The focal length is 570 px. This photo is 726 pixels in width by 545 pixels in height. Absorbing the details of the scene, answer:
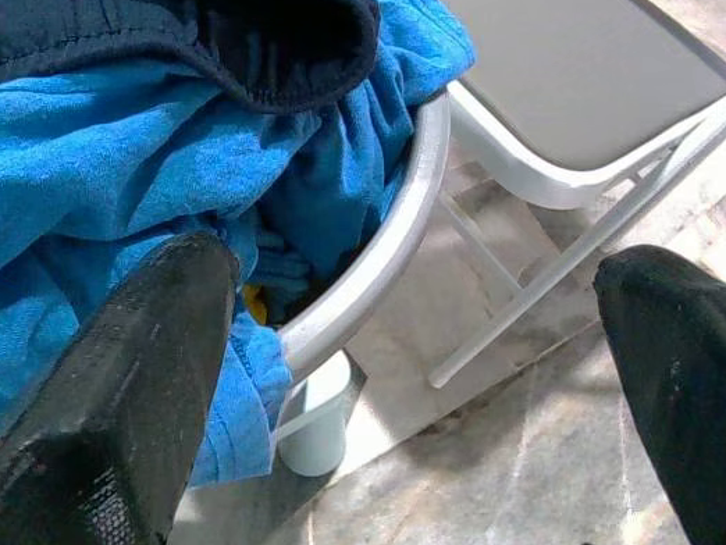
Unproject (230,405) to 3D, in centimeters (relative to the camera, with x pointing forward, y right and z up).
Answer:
(15.3, -3.6, -3.6)

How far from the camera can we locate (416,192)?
0.218 metres

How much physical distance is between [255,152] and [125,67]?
0.041m

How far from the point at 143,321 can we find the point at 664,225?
3.643 feet

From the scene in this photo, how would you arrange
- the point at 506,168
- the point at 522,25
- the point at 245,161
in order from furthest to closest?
the point at 522,25 > the point at 506,168 > the point at 245,161

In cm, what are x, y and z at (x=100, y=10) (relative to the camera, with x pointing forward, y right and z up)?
(14.0, -6.7, 6.7)

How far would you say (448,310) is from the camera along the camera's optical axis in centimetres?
88.5

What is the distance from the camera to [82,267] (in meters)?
0.143

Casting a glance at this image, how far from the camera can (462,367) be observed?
838mm

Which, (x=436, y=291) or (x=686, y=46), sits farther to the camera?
(x=436, y=291)

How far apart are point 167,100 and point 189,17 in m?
0.023

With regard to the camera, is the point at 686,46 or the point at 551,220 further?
the point at 551,220

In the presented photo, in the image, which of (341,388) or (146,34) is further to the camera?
(341,388)

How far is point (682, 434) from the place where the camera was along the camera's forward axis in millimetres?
76

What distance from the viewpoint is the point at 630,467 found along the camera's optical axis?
80.1cm

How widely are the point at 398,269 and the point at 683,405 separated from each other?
0.132 metres

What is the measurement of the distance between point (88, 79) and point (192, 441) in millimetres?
99

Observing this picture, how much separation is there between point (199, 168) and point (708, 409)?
0.131m

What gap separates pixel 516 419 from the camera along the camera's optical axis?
2.687ft

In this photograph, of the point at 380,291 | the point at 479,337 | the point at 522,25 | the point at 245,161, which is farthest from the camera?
the point at 479,337

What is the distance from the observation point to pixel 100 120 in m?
0.141

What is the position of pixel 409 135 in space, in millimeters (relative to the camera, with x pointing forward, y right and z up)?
(231, 20, 57)

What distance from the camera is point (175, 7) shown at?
0.480 ft
